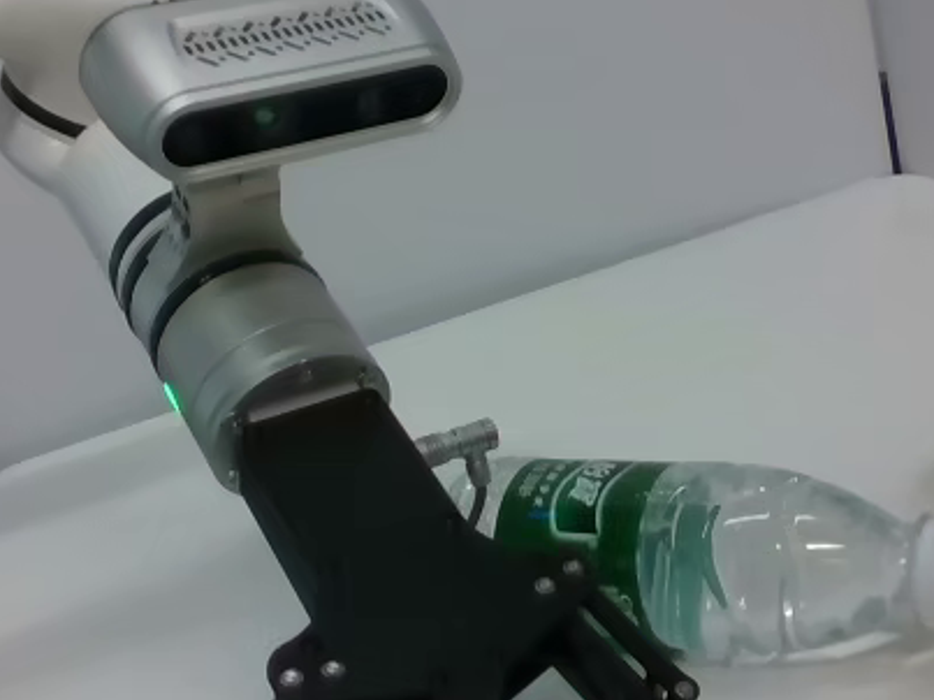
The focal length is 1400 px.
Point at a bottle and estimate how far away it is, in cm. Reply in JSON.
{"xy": [745, 564], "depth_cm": 41.4}
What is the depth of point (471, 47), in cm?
82.5
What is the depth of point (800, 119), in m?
0.877
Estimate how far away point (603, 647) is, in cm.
34.6
